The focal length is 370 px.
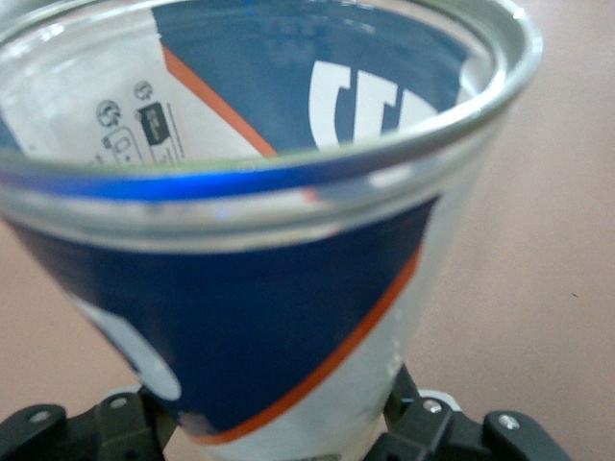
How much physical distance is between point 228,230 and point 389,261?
49mm

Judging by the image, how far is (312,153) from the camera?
116 mm

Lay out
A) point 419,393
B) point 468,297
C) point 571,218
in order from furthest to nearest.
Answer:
1. point 571,218
2. point 468,297
3. point 419,393

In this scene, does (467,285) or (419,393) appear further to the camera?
(467,285)

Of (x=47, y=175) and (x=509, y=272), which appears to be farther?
(x=509, y=272)

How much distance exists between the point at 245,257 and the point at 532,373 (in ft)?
0.732

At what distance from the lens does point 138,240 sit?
10.8 centimetres

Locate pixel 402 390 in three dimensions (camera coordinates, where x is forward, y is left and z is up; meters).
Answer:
(0.120, -0.030, -0.050)

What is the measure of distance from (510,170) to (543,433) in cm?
32.1

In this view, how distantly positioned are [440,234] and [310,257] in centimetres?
20.1

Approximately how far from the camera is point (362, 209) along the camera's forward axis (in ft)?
0.379

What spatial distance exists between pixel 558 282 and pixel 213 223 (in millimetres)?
270

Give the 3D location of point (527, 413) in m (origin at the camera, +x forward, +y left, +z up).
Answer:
(0.213, -0.125, -0.103)

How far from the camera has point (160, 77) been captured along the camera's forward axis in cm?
15.1

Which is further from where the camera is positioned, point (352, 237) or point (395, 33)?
point (395, 33)

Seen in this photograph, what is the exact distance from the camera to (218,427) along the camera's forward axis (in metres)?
0.106

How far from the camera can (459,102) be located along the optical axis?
156 millimetres

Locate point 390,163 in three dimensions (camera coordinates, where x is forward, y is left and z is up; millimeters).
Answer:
(123, -26, 23)

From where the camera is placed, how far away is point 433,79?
0.524ft

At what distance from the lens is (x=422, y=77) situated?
0.528 feet

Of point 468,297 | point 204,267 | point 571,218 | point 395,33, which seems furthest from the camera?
point 571,218

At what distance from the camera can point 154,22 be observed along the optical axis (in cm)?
15.0

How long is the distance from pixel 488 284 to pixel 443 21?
7.36 inches
